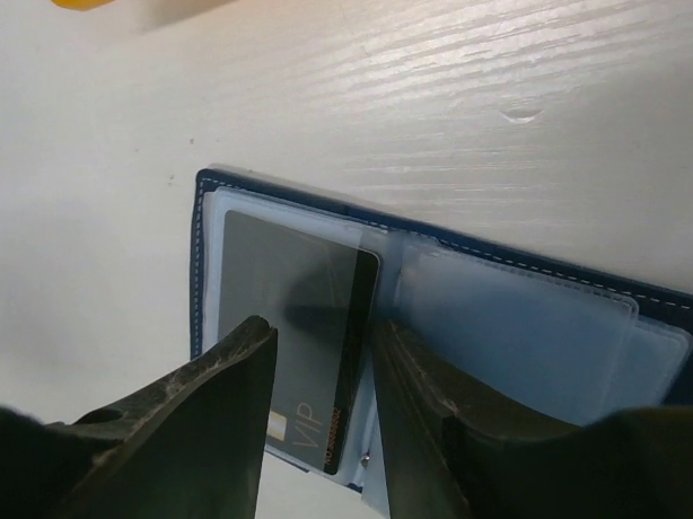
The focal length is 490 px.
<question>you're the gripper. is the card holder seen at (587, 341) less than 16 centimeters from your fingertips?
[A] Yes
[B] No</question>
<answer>[A]</answer>
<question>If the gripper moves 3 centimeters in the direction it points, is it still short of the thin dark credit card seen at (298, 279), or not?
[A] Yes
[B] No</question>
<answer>[B]</answer>
